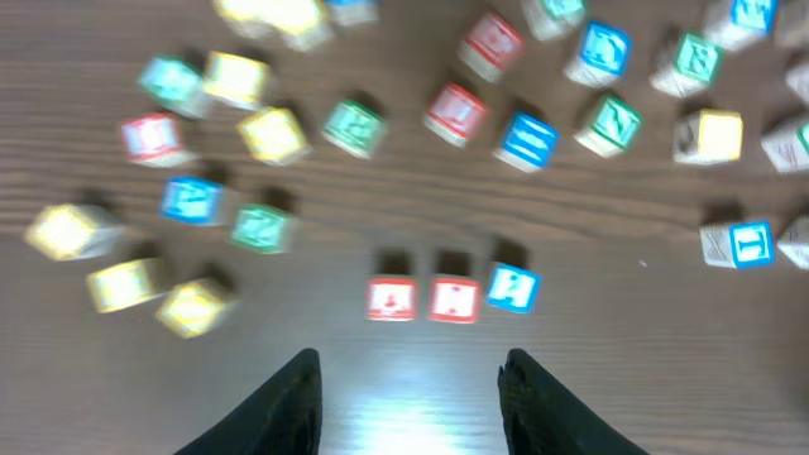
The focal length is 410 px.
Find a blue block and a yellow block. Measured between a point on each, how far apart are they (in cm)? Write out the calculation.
Blue block: at (512, 292), depth ≈ 29.6 cm
Yellow block: at (121, 285), depth ≈ 29.4 cm
Offset in the image plane ≈ 28.2 cm
Depth offset = 29.6 − 29.4 = 0.2 cm
Straight-line distance = √(offset in the image plane² + depth offset²) = √(28.2² + 0.2²) = 28.2 cm
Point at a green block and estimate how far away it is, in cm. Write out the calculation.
Location: (259, 234)
Opposite edges: (237, 220), (287, 237)
Span in the image = √((287 − 237)² + (237 − 220)²) = 53 px
Physical span ≈ 3.8 cm
Distance from the camera = focal length × physical span / span in the image = 410 × 3.8 / 53 = 29.4 cm
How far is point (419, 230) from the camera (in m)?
0.327
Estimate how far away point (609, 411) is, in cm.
32.8
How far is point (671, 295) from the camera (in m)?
0.329
